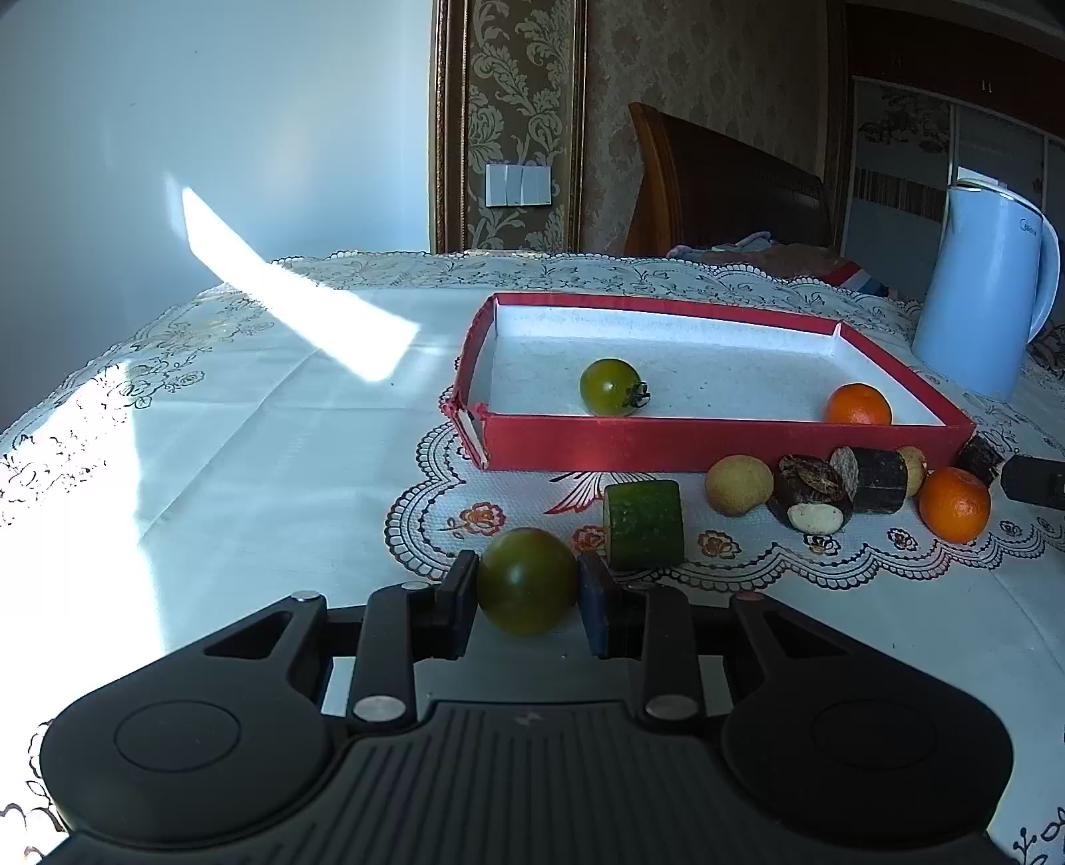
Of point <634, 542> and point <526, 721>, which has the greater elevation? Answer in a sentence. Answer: The one that's higher is point <526, 721>.
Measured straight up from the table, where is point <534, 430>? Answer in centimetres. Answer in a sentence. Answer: Measured up from the table, point <534, 430> is at 3 cm.
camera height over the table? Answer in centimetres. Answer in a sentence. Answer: The camera is 13 cm above the table.
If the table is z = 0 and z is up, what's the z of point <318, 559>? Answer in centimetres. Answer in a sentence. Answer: Point <318, 559> is 0 cm above the table.
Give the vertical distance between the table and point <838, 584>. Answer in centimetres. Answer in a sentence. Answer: Point <838, 584> is 0 cm above the table.
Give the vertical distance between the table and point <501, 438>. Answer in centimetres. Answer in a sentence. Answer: Measured up from the table, point <501, 438> is at 2 cm.
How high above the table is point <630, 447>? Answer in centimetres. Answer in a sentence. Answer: Point <630, 447> is 2 cm above the table.
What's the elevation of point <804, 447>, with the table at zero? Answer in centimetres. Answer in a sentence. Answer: Relative to the table, the height of point <804, 447> is 2 cm.
